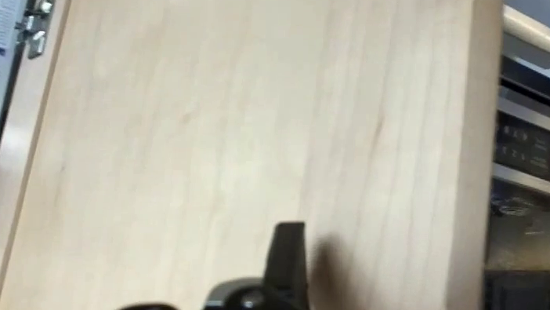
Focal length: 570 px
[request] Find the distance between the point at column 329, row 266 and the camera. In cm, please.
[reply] Measured from the camera, the point at column 329, row 266 is 16.0cm away.
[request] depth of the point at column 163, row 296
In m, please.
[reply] Seen from the camera, the point at column 163, row 296 lies at a depth of 0.225m.
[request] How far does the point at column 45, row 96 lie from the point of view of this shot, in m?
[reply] Relative to the camera, the point at column 45, row 96 sits at a depth of 0.387m.
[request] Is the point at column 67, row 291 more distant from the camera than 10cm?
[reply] Yes.
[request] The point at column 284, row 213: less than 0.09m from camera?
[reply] No.
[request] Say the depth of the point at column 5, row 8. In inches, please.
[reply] The z-distance from the camera to the point at column 5, row 8 is 19.4in.
